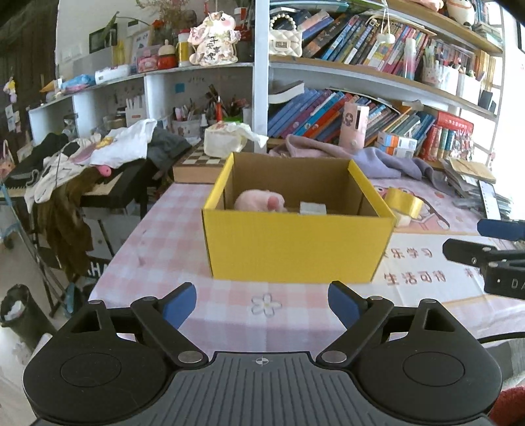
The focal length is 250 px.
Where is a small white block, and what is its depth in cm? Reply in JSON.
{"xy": [312, 208], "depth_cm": 45.7}
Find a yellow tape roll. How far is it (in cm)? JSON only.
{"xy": [403, 203], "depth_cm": 45.5}
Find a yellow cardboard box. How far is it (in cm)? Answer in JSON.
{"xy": [295, 249], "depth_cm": 30.3}
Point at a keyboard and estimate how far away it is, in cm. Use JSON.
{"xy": [127, 182], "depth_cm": 56.6}
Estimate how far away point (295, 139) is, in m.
0.683
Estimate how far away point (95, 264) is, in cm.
87.2
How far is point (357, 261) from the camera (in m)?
0.315
